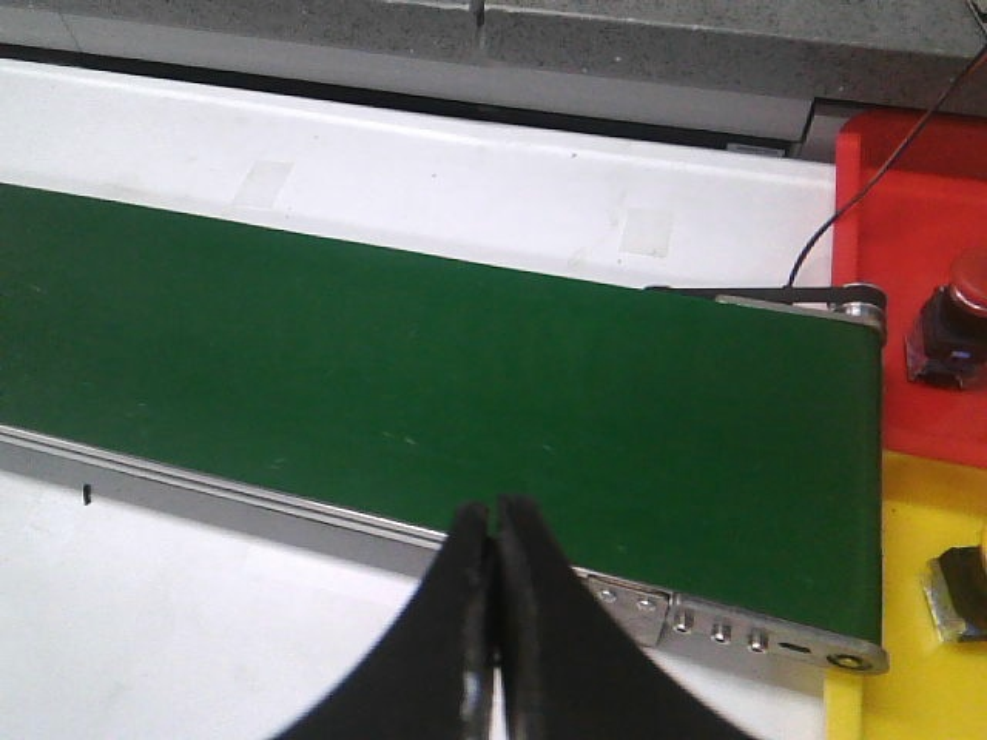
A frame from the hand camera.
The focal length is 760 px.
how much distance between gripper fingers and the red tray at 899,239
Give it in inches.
17.6
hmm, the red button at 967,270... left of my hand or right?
right
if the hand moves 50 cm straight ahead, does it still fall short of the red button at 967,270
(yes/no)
No.
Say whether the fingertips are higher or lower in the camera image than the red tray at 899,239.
Lower.
